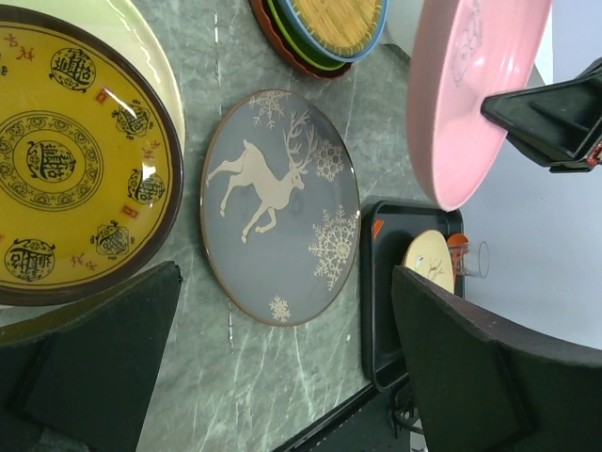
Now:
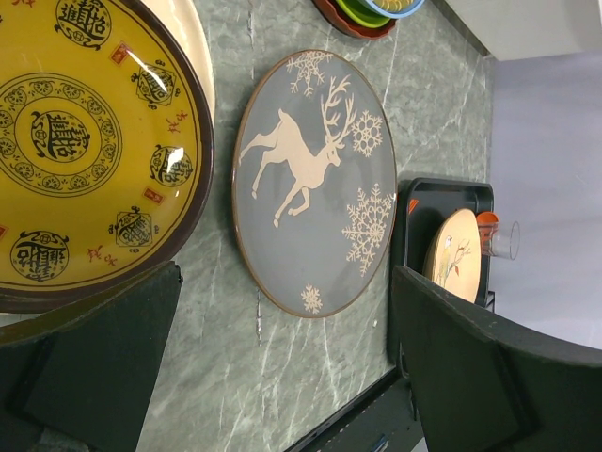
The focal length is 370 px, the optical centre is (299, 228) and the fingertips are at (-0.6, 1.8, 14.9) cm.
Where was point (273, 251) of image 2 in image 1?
[242, 264]
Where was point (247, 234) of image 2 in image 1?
[216, 249]
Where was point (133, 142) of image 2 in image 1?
[112, 167]
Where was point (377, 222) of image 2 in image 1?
[343, 241]
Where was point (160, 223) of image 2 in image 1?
[135, 235]
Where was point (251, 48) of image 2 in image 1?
[218, 89]
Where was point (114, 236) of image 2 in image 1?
[95, 246]
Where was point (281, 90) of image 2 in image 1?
[245, 123]
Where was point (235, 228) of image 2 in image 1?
[204, 243]
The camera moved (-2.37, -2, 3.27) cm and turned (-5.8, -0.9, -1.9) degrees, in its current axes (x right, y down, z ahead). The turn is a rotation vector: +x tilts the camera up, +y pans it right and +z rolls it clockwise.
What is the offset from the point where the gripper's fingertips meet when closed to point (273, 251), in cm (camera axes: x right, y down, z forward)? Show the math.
Same point in image 1: (242, 264)
Lens distortion: small
Without the rotation = (242, 264) rotated by (5.8, 0.9, 1.9) degrees = (248, 225)
Parallax in y = 225 - 251 = -26 px
Pixels from centre = 225 - 228 = -3 px
Depth = (focal length * move down - pixels from centre * move ahead) / parallax = (370 * (-2) - (-3) * 3.27) / (-26) = (-740 - (-9.81)) / (-26) = -730.19 / (-26) = 28.1 cm
Right of the camera = (x - centre x) * depth / focal length = (273 - 299) * 28.1 / 370 = -2.0 cm
Down from the camera = (y - centre y) * depth / focal length = (251 - 228) * 28.1 / 370 = 1.7 cm
From the fingertips = (right, down, depth) - fingertips = (-2.0, 1.7, 28.1) - (-0.6, 1.8, 14.9) = (-1.4, -0.1, 13.2) cm
Between the fingers? no
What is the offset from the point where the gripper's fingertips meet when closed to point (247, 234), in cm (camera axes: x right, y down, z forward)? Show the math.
Same point in image 1: (216, 249)
Lens distortion: small
Without the rotation = (216, 249) rotated by (5.8, 0.9, 1.9) degrees = (222, 209)
Parallax in x = 222 - 247 = -25 px
Pixels from centre = 222 - 299 = -77 px
Depth = (focal length * move right - pixels from centre * move ahead) / parallax = (370 * (-2.37) - (-77) * 3.27) / (-25) = (-876.9 - (-251.79)) / (-25) = -625.11 / (-25) = 25.0 cm
Right of the camera = (x - centre x) * depth / focal length = (247 - 299) * 25.0 / 370 = -3.5 cm
Down from the camera = (y - centre y) * depth / focal length = (234 - 228) * 25.0 / 370 = 0.4 cm
From the fingertips = (right, down, depth) - fingertips = (-3.5, 0.4, 25.0) - (-0.6, 1.8, 14.9) = (-2.9, -1.4, 10.1) cm
Between the fingers? no
